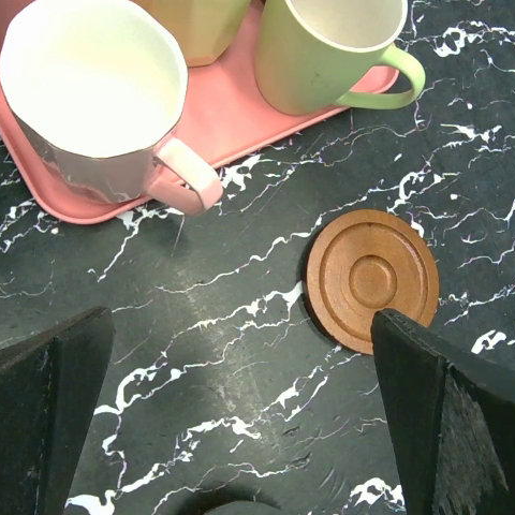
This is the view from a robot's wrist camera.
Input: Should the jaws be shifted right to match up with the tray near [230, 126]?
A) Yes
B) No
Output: B) No
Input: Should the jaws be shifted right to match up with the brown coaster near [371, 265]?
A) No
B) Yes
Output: B) Yes
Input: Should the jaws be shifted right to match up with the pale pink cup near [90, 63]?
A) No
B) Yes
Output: A) No
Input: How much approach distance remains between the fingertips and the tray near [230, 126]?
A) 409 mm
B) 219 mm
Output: B) 219 mm
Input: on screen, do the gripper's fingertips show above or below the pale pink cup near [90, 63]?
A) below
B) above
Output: A) below
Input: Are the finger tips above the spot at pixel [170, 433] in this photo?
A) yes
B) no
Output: A) yes
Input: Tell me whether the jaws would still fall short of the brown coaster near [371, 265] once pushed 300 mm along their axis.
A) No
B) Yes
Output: A) No
